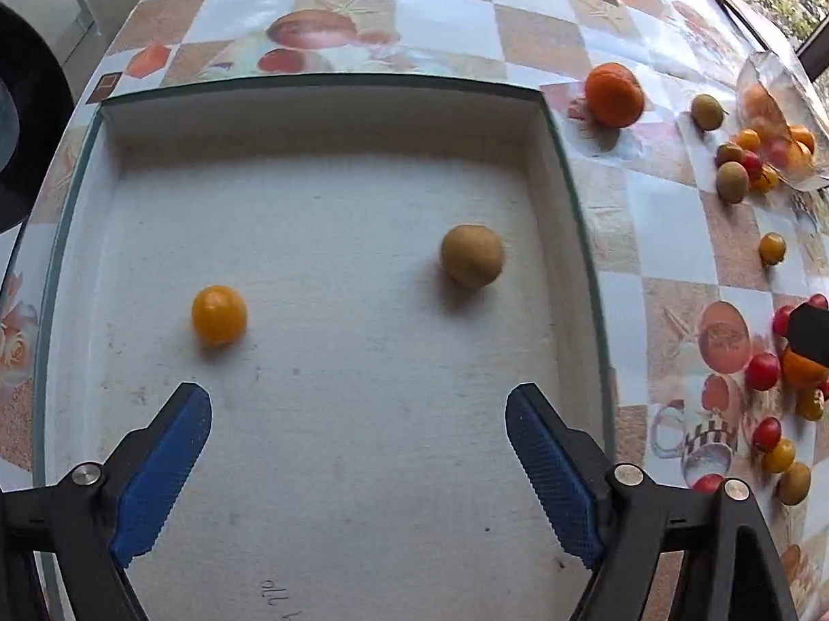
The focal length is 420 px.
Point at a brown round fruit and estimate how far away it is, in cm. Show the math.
Location: (473, 255)
Edges: (471, 225), (471, 289)
Apparent size = 289 - 225 = 64 px
Actual size: about 2.5 cm
Distance = focal length * actual size / apparent size = 420 * 2.5 / 64 = 16.4 cm
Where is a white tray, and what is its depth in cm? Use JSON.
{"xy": [360, 479], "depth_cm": 14.3}
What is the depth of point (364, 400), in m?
0.15
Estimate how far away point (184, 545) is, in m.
0.13
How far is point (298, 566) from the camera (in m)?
0.13
